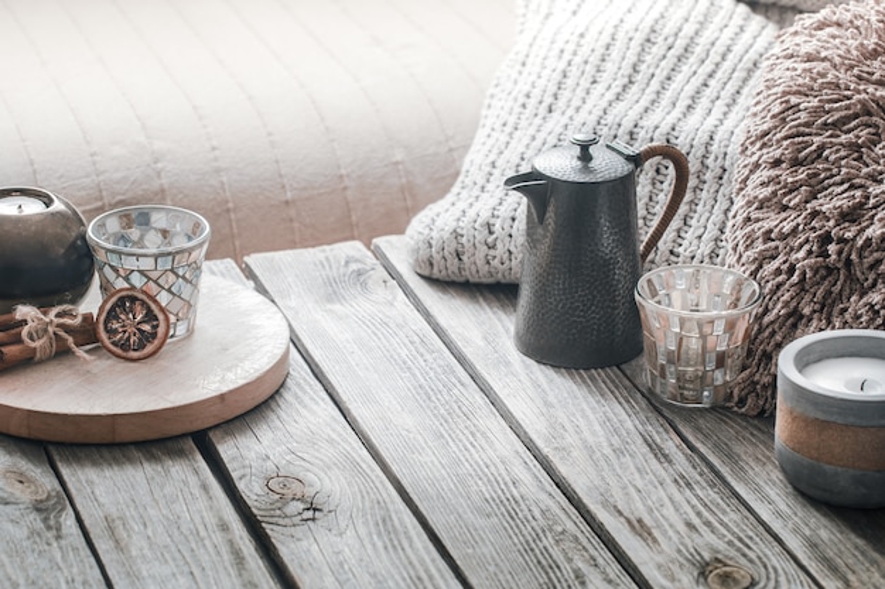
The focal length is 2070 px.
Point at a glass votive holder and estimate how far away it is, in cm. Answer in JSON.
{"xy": [694, 331], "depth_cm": 161.1}
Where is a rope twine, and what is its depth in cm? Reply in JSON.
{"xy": [48, 329], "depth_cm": 164.6}
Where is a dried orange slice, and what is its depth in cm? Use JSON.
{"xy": [132, 324], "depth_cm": 165.5}
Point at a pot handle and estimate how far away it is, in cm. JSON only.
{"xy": [673, 194], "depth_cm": 169.1}
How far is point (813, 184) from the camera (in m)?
1.616
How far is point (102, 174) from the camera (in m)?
2.173
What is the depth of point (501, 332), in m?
1.763
